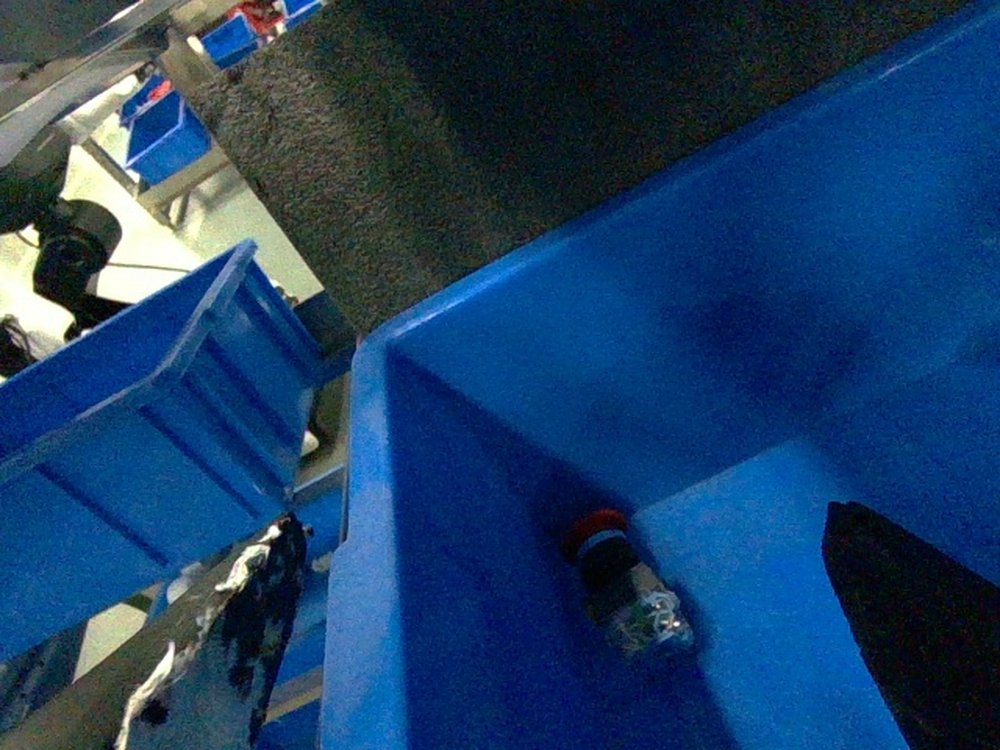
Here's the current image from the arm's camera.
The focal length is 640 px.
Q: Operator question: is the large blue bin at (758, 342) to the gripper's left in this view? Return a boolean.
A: false
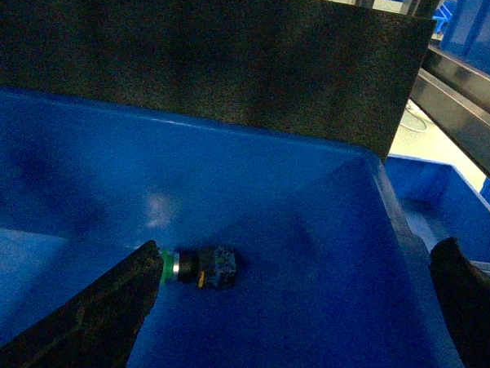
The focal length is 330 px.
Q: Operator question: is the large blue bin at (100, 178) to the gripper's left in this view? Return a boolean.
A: true
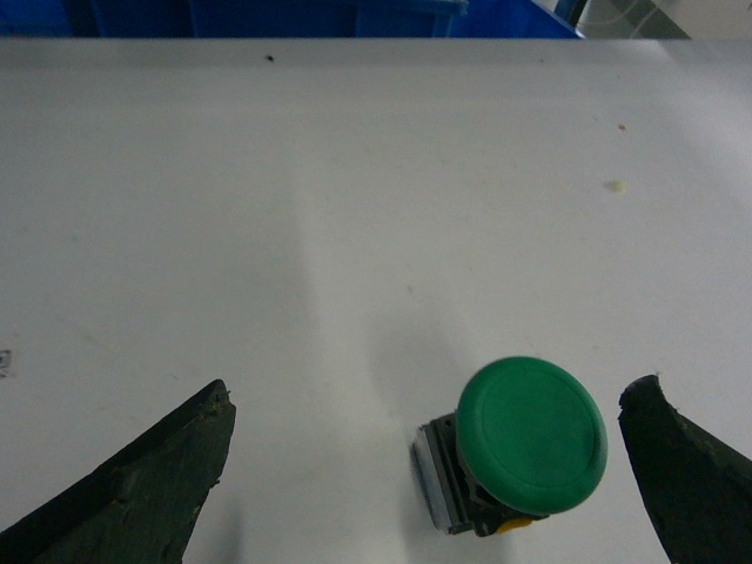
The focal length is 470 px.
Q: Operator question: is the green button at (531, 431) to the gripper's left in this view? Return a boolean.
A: false
